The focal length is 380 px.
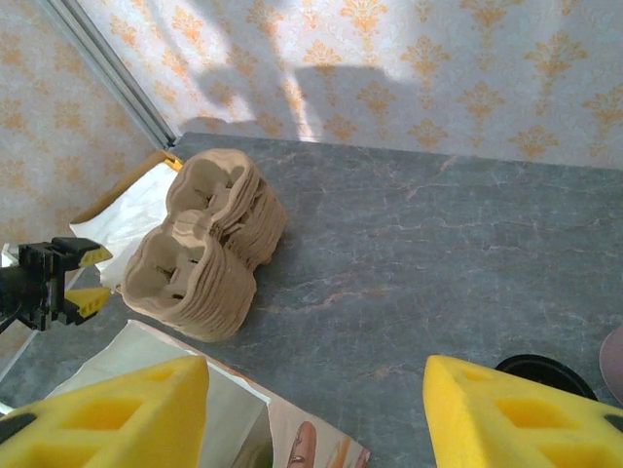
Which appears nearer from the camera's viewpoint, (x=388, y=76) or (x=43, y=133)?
(x=388, y=76)

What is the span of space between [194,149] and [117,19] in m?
0.250

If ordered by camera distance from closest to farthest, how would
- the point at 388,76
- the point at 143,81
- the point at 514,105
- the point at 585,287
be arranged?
the point at 585,287 → the point at 514,105 → the point at 388,76 → the point at 143,81

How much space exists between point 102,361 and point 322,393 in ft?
0.884

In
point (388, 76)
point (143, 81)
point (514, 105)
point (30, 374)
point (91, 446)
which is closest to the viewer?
point (91, 446)

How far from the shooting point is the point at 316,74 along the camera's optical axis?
561 millimetres

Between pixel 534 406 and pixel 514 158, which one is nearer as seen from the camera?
pixel 534 406

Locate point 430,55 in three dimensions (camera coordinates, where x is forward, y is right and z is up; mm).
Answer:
(468, 143, 217)

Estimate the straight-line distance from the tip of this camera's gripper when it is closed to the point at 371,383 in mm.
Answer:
367

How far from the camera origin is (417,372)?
0.421 metres

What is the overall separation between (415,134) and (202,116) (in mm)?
420

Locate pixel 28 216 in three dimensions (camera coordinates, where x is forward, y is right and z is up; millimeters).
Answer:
(641, -488, 24)

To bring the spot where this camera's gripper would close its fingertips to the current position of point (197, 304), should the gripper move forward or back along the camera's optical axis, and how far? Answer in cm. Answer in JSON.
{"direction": "forward", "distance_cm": 29.9}

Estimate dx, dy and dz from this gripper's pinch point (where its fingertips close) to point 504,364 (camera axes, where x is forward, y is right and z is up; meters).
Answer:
(0.269, 0.181, -0.093)

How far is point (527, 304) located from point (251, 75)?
51.3 cm

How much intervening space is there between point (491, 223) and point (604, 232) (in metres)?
0.126

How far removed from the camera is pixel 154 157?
0.703 metres

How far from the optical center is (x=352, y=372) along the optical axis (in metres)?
0.439

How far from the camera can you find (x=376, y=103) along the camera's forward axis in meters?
0.563

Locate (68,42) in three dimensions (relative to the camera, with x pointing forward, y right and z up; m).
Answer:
(0.645, -0.423, 0.322)

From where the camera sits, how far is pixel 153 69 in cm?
69.2

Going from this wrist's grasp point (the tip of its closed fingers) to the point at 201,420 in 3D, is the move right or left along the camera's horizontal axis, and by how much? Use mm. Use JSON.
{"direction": "left", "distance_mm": 27}

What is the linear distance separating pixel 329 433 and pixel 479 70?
0.434 meters

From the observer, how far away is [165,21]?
23.08 inches

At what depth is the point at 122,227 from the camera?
63.5cm

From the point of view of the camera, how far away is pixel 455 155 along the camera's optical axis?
22.79 inches

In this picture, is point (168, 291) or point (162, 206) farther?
point (162, 206)
